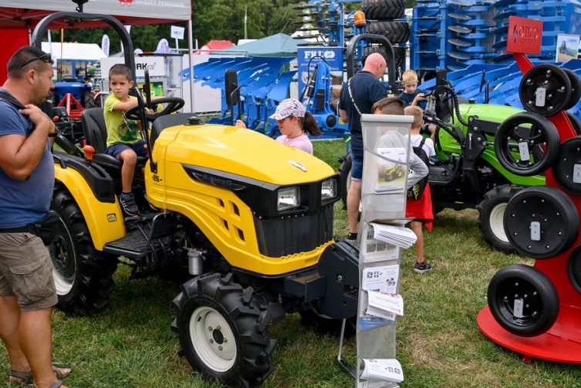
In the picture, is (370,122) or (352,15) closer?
(370,122)

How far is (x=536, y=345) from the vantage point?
11.4 ft

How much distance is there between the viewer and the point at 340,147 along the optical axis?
431 inches

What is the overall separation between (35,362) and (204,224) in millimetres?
1076

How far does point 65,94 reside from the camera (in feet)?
51.0

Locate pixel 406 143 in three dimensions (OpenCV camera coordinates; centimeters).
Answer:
(57, -25, 283)

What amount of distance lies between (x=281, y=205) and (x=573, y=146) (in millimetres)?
1655

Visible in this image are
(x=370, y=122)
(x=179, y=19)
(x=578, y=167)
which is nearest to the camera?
(x=370, y=122)

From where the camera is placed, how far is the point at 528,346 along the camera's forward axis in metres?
3.47

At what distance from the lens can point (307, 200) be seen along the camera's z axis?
3140mm

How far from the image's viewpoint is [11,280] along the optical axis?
2.93 m

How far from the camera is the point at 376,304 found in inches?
112

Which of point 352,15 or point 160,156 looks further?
point 352,15

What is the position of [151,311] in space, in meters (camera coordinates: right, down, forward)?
(-0.98, 0.83, 4.15)

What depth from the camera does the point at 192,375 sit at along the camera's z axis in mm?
3270

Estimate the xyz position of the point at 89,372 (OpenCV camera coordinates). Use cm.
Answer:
(-115, 101, 339)

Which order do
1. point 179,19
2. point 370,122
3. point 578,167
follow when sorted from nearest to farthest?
point 370,122 < point 578,167 < point 179,19

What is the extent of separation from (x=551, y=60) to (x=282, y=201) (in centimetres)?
1104

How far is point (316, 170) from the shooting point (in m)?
3.27

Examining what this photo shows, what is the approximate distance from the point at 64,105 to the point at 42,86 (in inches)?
485

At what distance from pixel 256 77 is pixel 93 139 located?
29.2ft

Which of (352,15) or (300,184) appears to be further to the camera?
(352,15)

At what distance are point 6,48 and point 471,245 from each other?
951 cm
